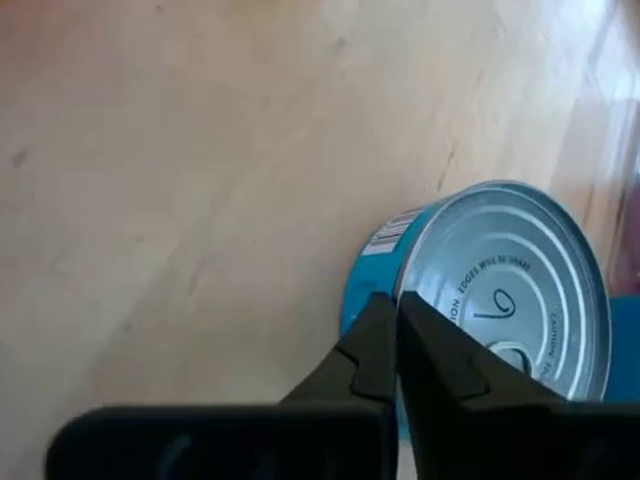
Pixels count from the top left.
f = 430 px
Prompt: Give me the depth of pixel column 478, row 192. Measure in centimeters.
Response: 12.5

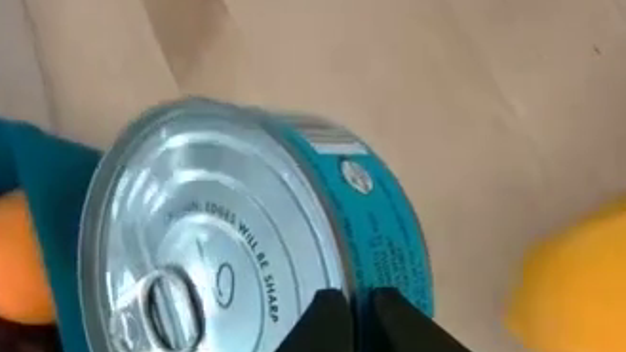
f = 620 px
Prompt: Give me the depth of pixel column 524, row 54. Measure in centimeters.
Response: 24.1

